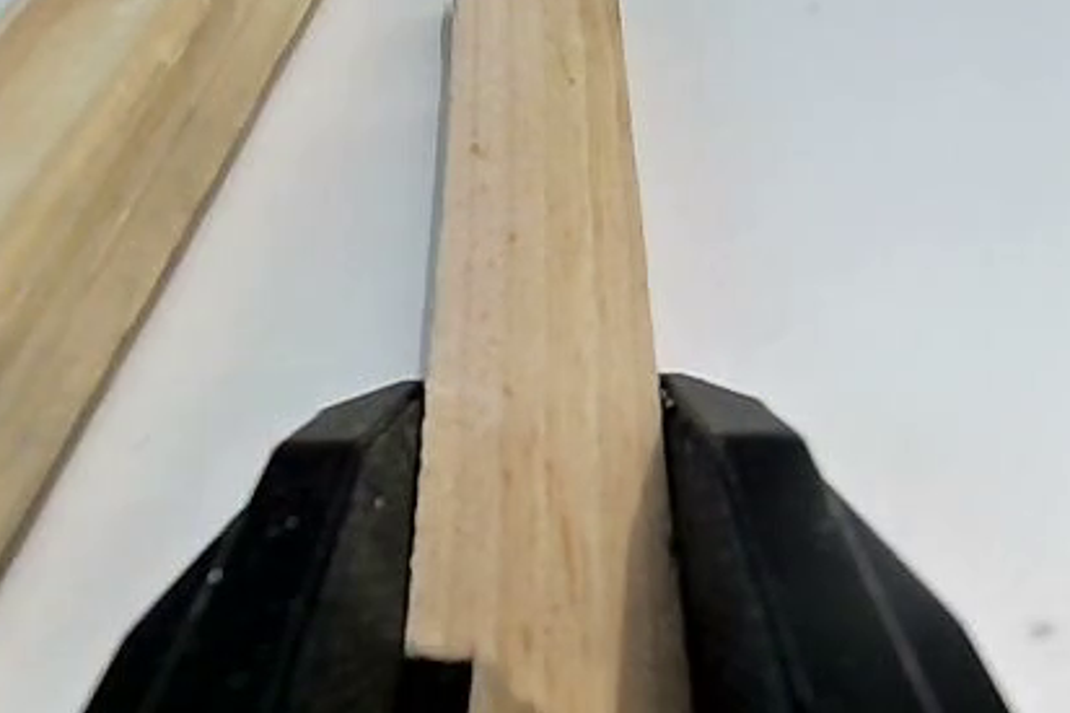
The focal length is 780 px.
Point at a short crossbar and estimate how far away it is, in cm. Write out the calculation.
Location: (537, 296)
Opposite edges: (428, 348), (650, 326)
Apparent size = √((650 - 428)² + (348 - 326)²) = 223 px
Actual size ≈ 2.7 cm
Depth = focal length × actual size / apparent size = 780 × 2.7 / 223 = 9.4 cm
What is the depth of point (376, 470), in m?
0.075
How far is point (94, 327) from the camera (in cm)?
10.9
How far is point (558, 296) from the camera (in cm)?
9.7
